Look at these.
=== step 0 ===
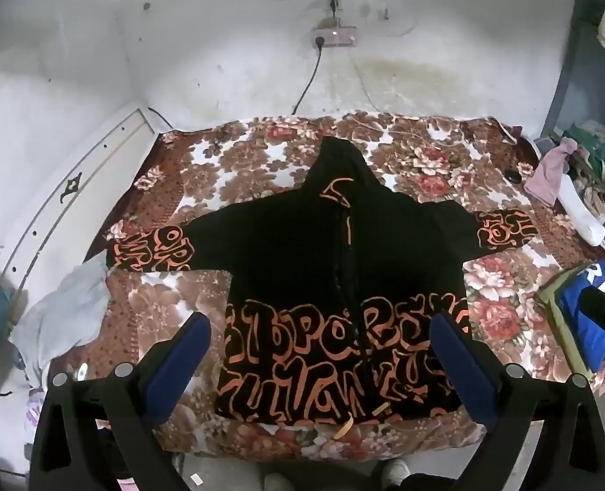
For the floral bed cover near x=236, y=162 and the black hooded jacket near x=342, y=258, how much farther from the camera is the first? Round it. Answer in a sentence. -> The extra depth of the floral bed cover near x=236, y=162 over the black hooded jacket near x=342, y=258 is 34 cm.
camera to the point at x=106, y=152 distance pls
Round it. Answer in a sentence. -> The range from the camera to the point at x=106, y=152 is 88 cm.
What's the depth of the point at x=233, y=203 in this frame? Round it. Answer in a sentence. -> The point at x=233, y=203 has a depth from the camera of 88 cm.
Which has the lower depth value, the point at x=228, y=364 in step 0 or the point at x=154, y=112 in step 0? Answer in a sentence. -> From the camera's viewpoint, the closer of the point at x=228, y=364 in step 0 and the point at x=154, y=112 in step 0 is the point at x=228, y=364 in step 0.
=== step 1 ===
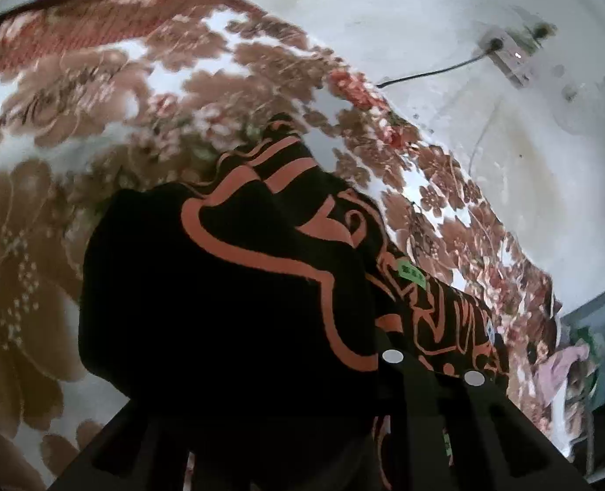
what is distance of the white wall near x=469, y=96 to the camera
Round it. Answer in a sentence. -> From the viewpoint of this photo, the white wall near x=469, y=96 is 57 cm away.
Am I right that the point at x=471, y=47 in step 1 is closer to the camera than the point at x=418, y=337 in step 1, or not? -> nope
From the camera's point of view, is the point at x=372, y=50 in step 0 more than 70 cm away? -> yep
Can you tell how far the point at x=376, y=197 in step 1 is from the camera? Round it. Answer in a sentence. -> From the lens, the point at x=376, y=197 in step 1 is about 45 cm away.
